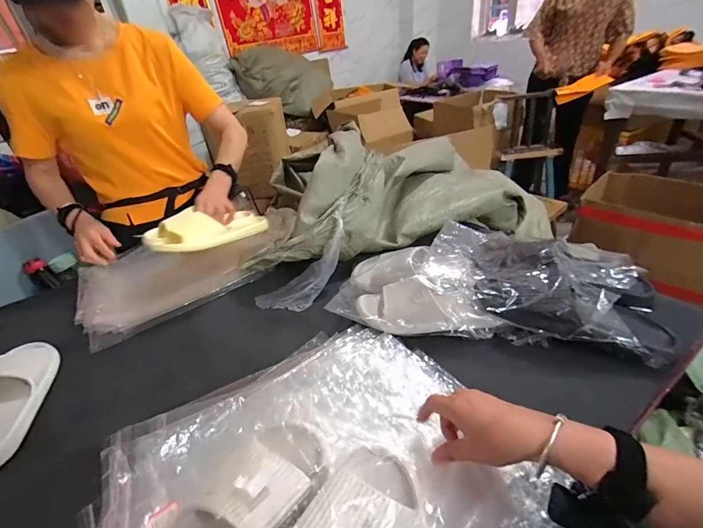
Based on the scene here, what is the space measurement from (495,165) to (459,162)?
3.810 ft

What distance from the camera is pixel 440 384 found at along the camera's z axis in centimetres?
50.0

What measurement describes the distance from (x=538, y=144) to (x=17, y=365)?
2434 millimetres

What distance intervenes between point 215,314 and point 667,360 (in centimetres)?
73.3

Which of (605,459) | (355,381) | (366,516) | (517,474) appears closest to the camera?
(605,459)

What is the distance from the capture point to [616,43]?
1962 millimetres

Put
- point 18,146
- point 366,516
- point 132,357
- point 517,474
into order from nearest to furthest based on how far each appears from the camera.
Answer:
1. point 366,516
2. point 517,474
3. point 132,357
4. point 18,146

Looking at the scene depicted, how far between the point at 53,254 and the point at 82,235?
0.803 metres

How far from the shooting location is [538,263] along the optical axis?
584mm

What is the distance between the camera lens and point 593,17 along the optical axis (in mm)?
1894

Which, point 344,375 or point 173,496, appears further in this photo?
point 344,375

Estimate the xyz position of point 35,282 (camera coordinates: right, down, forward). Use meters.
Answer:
(-1.159, 0.066, 1.304)

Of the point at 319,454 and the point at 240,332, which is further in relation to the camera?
the point at 240,332

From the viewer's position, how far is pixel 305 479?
38.2cm

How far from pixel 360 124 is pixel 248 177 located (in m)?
1.064

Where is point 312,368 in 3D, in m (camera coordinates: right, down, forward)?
(-0.060, 0.158, 0.540)

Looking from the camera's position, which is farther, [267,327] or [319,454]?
[267,327]

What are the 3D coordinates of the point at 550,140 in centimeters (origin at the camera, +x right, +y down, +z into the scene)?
(115.5, -71.3, 206.2)

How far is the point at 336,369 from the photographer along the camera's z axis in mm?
534

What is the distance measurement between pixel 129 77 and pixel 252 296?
561 millimetres

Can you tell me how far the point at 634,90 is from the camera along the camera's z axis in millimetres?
1648

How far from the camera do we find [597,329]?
50.5cm

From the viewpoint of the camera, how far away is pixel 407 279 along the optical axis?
589 millimetres
